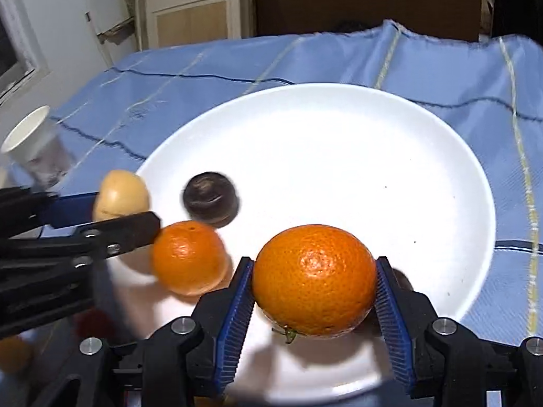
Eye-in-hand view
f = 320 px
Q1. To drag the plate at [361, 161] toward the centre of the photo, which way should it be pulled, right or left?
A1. left

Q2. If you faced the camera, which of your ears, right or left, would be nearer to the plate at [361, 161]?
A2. left

